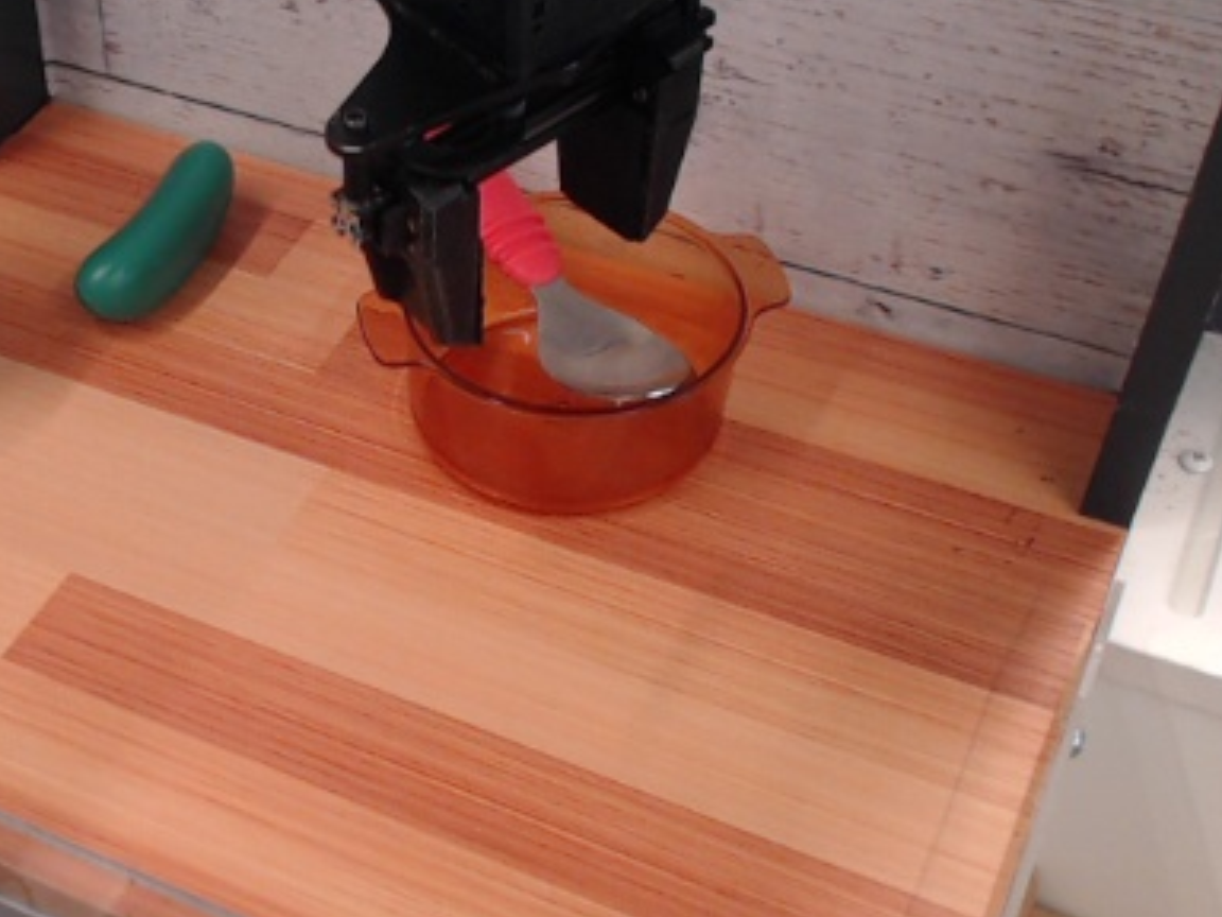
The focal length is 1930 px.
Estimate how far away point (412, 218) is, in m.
0.395
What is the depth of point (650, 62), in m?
0.418
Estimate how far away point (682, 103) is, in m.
0.425
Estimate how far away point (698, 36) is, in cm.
41.8
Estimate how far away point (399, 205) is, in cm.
39.7
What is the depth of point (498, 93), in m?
0.388
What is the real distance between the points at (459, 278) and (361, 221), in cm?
3.0
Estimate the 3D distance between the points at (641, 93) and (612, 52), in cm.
1.1
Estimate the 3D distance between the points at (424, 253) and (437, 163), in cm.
1.8
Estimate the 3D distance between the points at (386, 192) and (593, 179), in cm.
7.8
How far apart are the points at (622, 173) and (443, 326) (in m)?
0.061
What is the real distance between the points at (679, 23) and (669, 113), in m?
0.019
